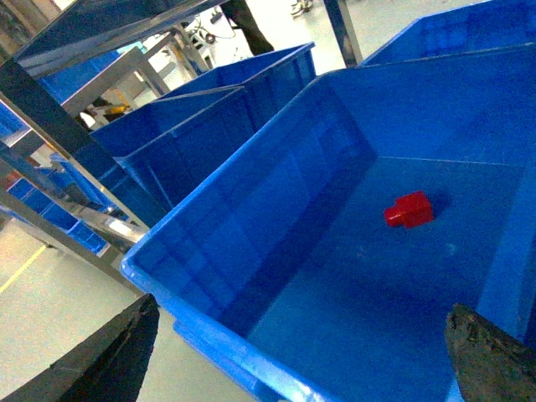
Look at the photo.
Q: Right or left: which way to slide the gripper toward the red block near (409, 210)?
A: right
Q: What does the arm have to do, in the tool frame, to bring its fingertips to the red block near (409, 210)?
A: 16.3 centimeters to the right; 14.7 centimeters down; 29.8 centimeters forward
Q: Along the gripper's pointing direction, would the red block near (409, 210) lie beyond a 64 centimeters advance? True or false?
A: false
